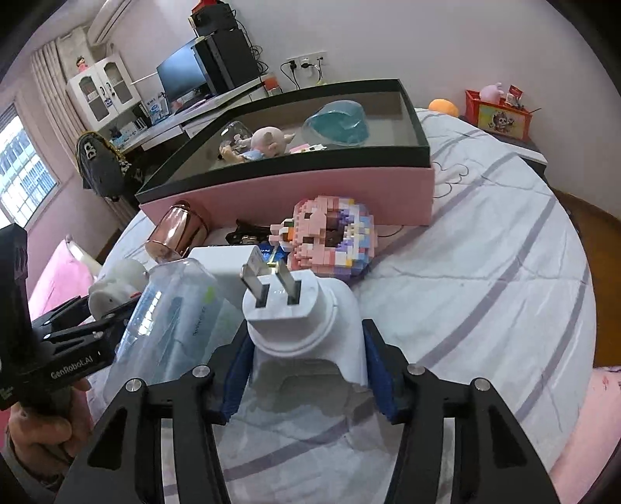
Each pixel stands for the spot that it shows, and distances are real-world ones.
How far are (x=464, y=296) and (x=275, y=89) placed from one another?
1459mm

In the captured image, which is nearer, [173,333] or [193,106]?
[173,333]

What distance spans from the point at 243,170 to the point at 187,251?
8.2 cm

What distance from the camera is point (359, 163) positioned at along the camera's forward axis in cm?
12.9

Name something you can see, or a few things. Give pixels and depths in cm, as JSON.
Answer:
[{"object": "white plug adapter", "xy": [307, 310], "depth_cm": 8.0}, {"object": "brick-built donut", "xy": [330, 240], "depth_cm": 14.4}, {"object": "bed", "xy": [485, 240], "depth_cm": 12.7}]

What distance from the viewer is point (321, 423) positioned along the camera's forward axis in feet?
0.32

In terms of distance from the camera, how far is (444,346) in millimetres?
101

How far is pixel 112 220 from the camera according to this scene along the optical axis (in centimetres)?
187.3

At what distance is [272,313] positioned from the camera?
0.269 feet

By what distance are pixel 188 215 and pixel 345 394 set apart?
179 mm

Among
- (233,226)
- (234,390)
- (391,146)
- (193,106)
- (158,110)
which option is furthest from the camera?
(158,110)

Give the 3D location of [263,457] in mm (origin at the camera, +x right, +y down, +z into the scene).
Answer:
(-21, 95, 89)

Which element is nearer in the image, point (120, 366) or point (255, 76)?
point (120, 366)

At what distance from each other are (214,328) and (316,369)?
0.168 ft

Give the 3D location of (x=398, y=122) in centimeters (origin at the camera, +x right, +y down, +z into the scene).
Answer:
(11.9, -18.6, 25.3)

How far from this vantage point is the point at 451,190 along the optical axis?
16.2 cm

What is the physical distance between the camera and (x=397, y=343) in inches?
4.34

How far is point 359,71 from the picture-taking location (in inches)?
37.17
